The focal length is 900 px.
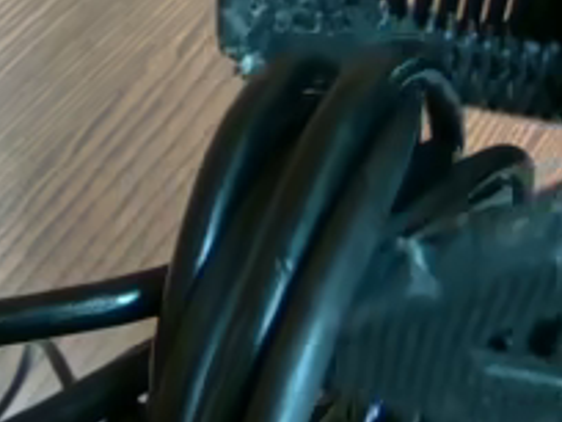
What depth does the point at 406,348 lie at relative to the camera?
9.2 centimetres

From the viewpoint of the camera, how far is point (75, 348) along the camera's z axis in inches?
17.21

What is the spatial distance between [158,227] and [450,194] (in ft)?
1.232

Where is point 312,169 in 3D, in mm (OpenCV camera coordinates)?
(3, -4, 83)

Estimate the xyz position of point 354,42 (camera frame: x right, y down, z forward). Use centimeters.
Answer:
(1.1, -2.5, 13.2)

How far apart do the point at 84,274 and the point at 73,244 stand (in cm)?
1.6

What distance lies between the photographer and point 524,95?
152 mm

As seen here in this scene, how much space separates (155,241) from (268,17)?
13.67 inches

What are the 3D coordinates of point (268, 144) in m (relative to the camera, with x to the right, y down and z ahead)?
(-0.001, -0.007, 0.089)

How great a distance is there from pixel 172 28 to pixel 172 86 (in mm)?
32

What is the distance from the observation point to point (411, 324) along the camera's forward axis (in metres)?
0.089

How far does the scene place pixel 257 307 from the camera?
3.15 inches

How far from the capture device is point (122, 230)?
0.453 meters

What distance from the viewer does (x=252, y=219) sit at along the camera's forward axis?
85 mm

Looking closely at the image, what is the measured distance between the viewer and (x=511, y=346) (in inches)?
3.70

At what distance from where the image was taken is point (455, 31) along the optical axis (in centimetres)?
13.8
